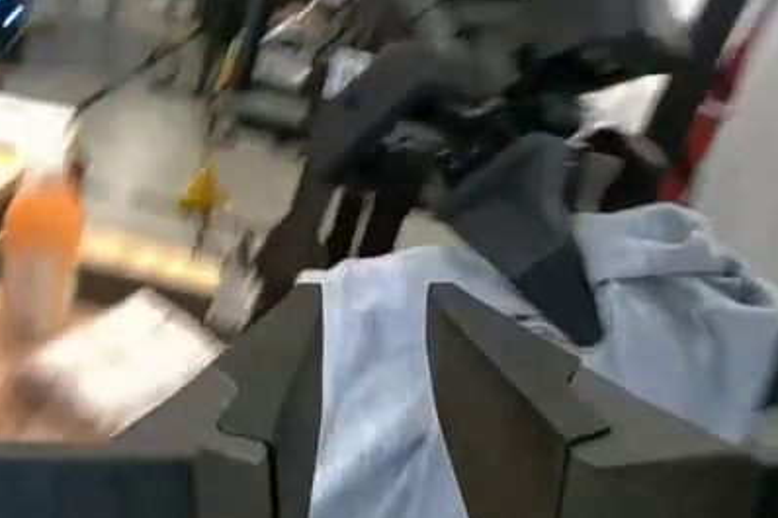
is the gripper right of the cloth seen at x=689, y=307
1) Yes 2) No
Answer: 2) No
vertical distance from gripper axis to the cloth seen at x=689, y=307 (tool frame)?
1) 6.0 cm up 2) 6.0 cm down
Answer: 2) 6.0 cm down
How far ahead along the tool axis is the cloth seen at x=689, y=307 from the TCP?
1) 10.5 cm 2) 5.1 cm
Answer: 1) 10.5 cm
